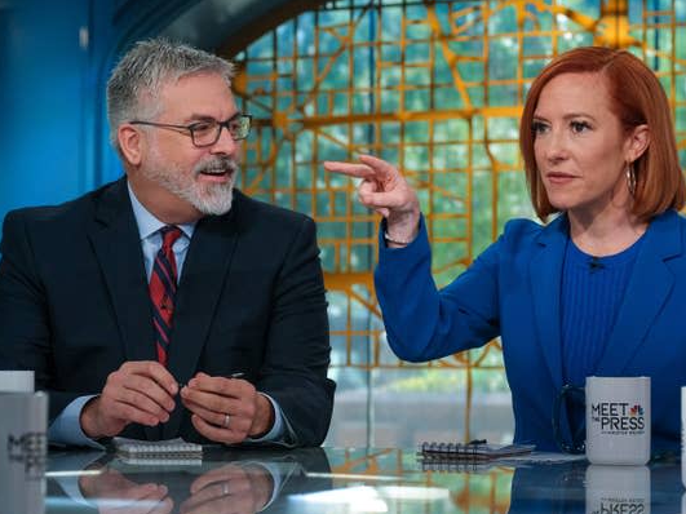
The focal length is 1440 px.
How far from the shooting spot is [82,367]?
255 cm

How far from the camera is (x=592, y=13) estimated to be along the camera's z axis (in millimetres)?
5143

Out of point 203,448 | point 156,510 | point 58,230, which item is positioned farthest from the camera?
point 58,230

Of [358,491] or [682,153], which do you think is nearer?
[358,491]

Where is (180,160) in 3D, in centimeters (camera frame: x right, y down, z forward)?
(-31, -18, 272)

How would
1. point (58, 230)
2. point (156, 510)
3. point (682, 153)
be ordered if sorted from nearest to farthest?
point (156, 510) < point (58, 230) < point (682, 153)

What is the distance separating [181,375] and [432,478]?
876mm

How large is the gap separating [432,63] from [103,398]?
330cm

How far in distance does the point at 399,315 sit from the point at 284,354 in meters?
0.25

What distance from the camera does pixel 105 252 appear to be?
2.62 m

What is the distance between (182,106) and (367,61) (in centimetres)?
270

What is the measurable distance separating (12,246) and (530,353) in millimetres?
974

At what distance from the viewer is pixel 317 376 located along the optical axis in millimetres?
2591

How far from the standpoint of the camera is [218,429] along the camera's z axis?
7.32 feet

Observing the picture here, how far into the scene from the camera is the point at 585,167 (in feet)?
7.92

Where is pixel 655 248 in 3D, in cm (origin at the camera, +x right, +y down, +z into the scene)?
(52, -1, 240)

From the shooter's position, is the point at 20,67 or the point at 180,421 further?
the point at 20,67

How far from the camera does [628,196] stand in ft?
8.15

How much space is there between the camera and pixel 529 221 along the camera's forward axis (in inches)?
102

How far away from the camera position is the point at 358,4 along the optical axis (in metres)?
5.43

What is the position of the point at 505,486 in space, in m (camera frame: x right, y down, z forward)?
(0.19, 0.26, 1.64)

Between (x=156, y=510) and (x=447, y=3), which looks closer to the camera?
(x=156, y=510)

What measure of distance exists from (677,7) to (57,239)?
3.04 metres
